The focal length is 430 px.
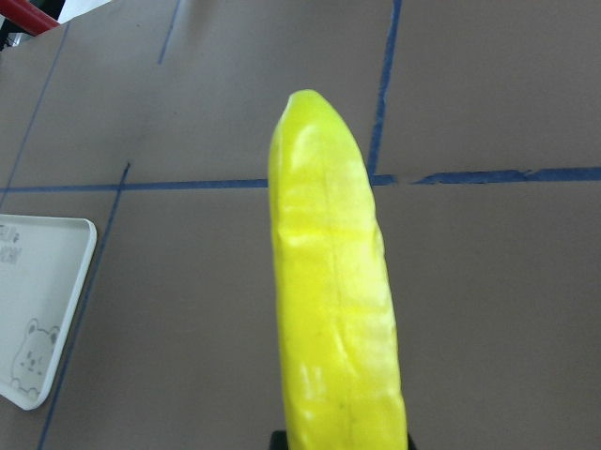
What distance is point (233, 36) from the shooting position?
0.590m

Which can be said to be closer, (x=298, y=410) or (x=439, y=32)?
(x=298, y=410)

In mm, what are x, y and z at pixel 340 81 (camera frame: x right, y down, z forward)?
(41, -150, 457)

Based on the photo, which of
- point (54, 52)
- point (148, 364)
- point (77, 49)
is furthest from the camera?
point (54, 52)

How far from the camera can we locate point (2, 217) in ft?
2.707

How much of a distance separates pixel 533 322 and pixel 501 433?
0.077 metres

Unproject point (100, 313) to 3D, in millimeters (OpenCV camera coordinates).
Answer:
(-262, 118, 567)

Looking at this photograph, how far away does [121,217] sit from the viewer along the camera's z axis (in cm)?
60.7

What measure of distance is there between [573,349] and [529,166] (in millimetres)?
133

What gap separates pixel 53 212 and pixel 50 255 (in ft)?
0.271

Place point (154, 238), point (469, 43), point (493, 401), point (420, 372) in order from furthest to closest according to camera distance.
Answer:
point (154, 238) > point (469, 43) > point (420, 372) > point (493, 401)

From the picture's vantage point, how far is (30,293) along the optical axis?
68.1 cm

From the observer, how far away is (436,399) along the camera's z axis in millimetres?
313

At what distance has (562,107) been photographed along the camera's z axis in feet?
1.070

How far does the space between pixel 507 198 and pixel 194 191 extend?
35.4cm

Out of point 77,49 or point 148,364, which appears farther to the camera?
point 77,49

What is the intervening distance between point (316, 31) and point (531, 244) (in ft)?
1.105

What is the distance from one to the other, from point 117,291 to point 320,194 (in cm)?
51.2

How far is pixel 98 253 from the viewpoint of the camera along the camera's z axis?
612mm

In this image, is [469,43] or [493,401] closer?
[493,401]

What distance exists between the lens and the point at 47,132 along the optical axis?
0.836m

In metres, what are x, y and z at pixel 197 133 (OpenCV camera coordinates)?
(-0.136, -0.118, 0.568)

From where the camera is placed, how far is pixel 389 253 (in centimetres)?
36.7
